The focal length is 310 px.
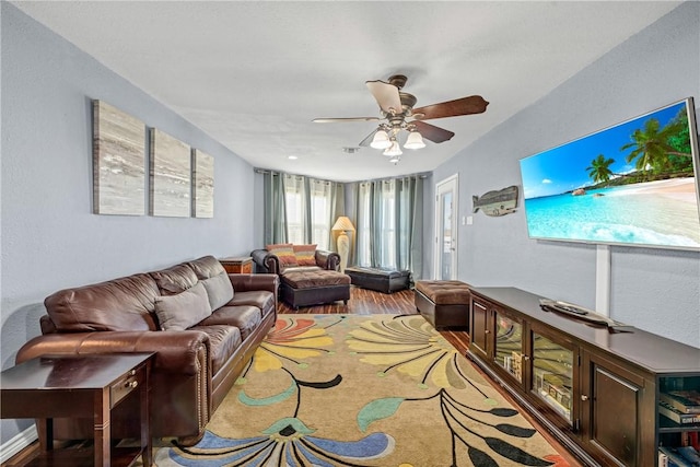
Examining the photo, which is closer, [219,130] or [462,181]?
[219,130]

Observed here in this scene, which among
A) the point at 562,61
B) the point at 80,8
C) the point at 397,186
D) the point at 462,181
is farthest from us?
the point at 397,186

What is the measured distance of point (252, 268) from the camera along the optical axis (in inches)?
205

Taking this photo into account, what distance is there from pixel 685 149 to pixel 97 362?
3.03 m

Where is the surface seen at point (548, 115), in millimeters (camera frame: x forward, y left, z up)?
(2732, -1725, 1026)

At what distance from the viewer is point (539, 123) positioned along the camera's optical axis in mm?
2854

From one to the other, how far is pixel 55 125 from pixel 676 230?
3.57 m

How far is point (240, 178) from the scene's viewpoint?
5367 mm

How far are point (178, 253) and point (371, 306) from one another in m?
2.93

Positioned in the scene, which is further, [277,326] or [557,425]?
[277,326]

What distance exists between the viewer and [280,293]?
5281 millimetres

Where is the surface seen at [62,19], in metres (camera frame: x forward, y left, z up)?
(1.82, 1.66, 1.24)

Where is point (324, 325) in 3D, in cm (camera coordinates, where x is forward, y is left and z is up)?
(404, 33, -118)

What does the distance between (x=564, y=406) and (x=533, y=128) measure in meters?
2.33

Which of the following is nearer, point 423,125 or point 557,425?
point 557,425

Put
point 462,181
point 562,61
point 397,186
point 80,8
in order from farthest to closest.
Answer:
point 397,186 > point 462,181 > point 562,61 > point 80,8

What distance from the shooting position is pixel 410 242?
21.9 ft

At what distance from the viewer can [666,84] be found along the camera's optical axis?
5.68ft

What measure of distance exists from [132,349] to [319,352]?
1.82m

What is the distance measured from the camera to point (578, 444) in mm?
1713

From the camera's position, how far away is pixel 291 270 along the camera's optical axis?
5.38 meters

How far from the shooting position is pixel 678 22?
5.50 ft

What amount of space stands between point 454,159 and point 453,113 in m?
2.90
